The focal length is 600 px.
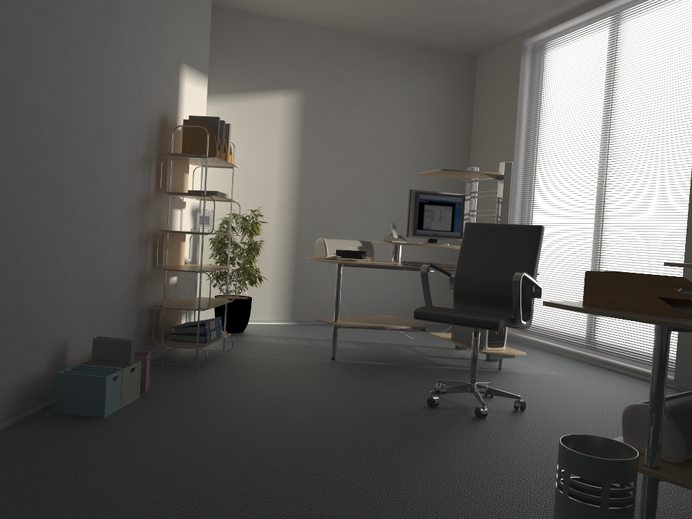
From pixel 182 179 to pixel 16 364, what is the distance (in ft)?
6.35

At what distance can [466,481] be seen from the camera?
2325 mm

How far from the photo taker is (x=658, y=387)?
1785 millimetres

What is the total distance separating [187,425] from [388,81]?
455cm

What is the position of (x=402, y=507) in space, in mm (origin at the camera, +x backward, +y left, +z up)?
(-2066, -193, -848)

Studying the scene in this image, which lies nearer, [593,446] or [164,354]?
[593,446]

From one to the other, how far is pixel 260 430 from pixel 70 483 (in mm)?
874

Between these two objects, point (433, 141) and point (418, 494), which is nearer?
point (418, 494)

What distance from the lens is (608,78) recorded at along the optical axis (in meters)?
5.06

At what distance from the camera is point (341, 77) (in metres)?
6.12

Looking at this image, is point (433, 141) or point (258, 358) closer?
point (258, 358)

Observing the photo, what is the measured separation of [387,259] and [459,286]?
2763 mm

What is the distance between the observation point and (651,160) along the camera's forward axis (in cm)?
465

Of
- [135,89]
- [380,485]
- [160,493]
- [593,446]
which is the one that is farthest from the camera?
[135,89]

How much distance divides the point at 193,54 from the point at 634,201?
361 cm

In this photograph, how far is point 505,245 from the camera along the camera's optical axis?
3.59 meters

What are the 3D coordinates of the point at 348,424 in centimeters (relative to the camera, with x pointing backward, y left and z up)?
(-293, -1, -80)

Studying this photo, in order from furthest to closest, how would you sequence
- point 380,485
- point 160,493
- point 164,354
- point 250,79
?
point 250,79
point 164,354
point 380,485
point 160,493

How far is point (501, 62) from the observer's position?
6.24 metres

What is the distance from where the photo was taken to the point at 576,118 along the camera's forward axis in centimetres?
530

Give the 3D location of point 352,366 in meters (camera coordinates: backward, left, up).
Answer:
(-4.24, -0.05, -0.76)

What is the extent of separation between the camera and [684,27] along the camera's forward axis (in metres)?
4.31

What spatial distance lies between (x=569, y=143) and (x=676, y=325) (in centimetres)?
418
